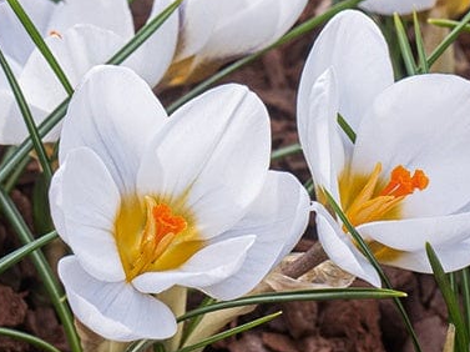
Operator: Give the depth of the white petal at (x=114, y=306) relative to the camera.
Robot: 0.347 metres
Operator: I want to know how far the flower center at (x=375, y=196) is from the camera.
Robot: 0.372 metres
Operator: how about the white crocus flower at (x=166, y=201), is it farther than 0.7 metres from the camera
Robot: no
